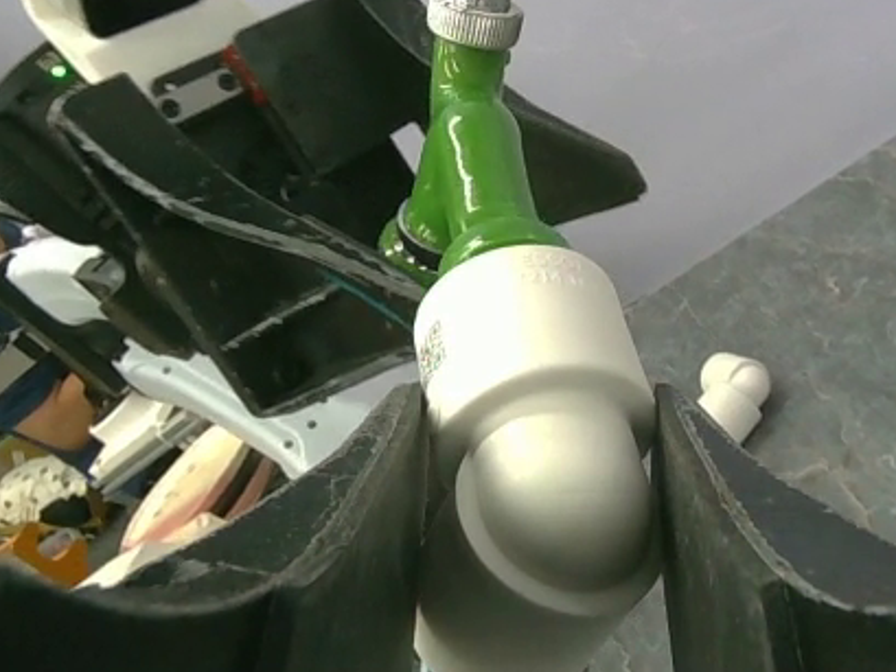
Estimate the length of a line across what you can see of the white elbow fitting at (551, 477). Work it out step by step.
True size ~ 3.1 cm
Endpoints: (445, 477), (645, 477)
Size in pixels = 645 - 445 = 200 px
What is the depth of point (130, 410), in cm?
138.2
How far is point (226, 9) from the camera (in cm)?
27.5
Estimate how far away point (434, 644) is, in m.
0.13
